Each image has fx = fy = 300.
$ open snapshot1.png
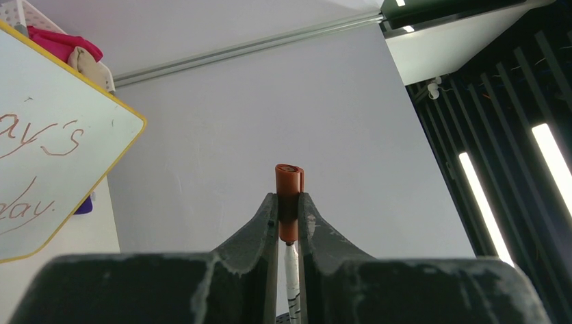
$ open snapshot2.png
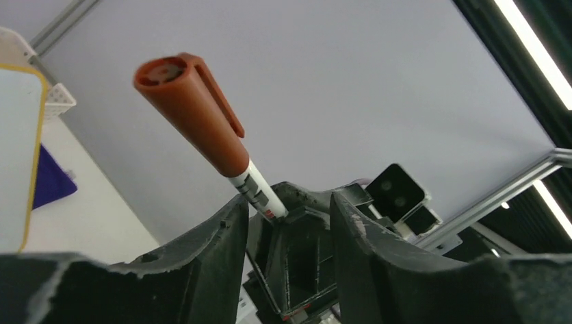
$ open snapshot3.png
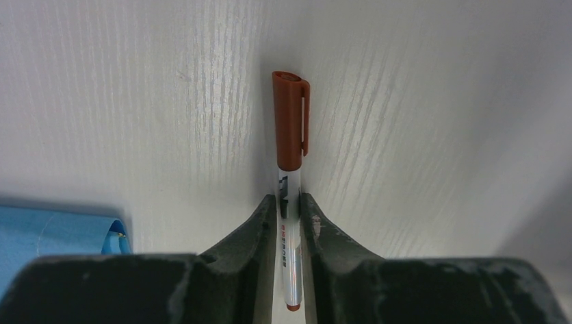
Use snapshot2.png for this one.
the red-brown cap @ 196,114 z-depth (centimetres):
6.7
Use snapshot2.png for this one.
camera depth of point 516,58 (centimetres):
208.8
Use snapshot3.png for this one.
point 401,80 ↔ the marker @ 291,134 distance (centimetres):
5.1
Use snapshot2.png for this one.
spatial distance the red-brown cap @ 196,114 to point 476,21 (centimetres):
279.7
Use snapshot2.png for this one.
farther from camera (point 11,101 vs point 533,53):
point 533,53
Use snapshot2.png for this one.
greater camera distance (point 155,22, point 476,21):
point 476,21
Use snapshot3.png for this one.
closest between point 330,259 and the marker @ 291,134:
point 330,259
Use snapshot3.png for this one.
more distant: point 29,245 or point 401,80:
point 29,245
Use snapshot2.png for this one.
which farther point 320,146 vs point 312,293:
point 320,146
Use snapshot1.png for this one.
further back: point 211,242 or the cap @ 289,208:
point 211,242
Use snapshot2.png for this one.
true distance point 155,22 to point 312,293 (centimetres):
80.3
